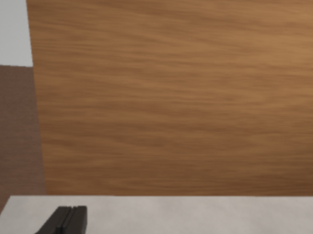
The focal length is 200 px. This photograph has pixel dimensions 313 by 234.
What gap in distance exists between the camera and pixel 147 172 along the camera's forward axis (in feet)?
1.912

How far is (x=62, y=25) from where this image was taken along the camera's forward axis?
0.377 m

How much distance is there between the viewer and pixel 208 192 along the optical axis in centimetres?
67.1

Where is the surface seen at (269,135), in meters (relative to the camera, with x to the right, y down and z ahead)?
(0.284, 0.054, 0.622)

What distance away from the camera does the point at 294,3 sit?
0.481 m

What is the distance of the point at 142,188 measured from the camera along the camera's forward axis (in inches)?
23.74

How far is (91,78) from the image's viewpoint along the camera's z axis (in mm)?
433

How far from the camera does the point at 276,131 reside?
24.42 inches

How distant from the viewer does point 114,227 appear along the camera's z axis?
0.898 feet

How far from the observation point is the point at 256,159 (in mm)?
651
